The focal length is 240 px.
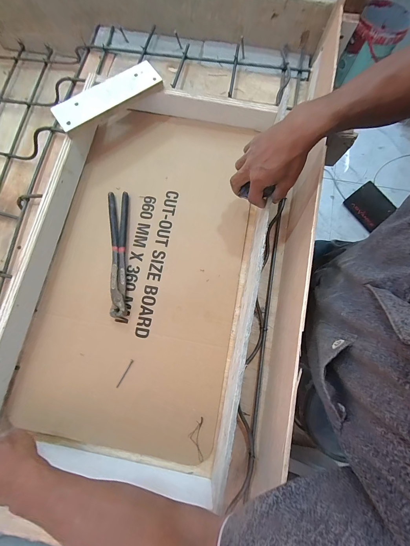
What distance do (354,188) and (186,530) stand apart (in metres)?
1.748

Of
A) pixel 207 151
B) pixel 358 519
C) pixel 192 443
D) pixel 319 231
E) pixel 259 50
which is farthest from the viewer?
pixel 319 231

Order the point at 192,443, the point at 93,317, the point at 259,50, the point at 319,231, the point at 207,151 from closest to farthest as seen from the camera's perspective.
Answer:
the point at 192,443
the point at 93,317
the point at 207,151
the point at 259,50
the point at 319,231

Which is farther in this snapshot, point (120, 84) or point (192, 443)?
point (120, 84)

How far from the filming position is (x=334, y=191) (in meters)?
1.464

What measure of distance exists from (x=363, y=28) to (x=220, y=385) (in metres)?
1.983

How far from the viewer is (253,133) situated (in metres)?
0.502

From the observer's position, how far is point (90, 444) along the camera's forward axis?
0.400 meters

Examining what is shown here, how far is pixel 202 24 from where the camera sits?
21.58 inches

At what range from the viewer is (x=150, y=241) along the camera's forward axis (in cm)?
46.9

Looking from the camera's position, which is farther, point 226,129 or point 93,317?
point 226,129

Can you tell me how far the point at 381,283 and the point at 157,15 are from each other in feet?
2.398

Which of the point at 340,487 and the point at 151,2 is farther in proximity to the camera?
the point at 151,2

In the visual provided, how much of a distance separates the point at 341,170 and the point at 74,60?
4.749ft

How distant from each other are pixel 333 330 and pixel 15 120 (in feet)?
2.878

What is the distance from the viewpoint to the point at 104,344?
0.437m

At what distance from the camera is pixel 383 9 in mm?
1366

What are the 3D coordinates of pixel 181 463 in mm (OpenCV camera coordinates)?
(-39, 314, 391)

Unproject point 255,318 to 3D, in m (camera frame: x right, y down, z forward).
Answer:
(0.095, 0.086, 0.445)

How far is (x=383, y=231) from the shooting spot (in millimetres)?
293

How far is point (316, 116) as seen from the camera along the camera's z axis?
295 millimetres

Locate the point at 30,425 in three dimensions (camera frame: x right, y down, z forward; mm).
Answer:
(-296, 260, 403)
